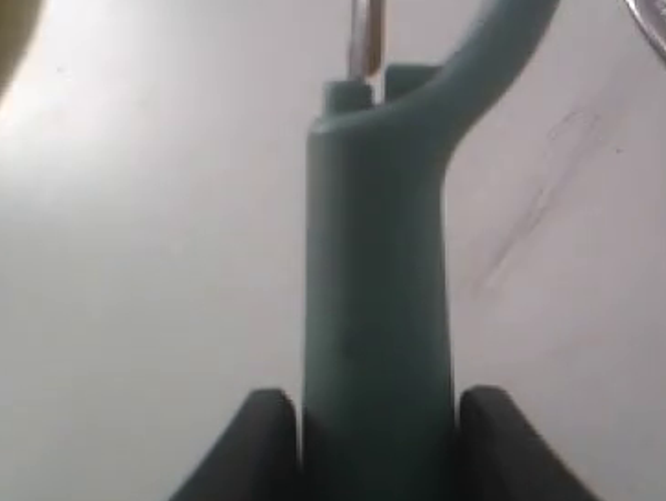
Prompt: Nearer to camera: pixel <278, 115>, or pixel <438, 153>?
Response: Pixel <438, 153>.

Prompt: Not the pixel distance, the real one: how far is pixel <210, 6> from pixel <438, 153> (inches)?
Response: Approximately 12.8 inches.

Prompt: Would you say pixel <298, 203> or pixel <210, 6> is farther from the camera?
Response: Pixel <210, 6>.

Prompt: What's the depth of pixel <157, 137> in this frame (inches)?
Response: Approximately 16.2 inches.

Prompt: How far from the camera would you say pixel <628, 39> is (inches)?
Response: Approximately 11.4 inches.

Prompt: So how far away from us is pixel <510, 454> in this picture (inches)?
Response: Approximately 3.8 inches.

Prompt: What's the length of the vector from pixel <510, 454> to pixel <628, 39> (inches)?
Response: Approximately 8.9 inches.

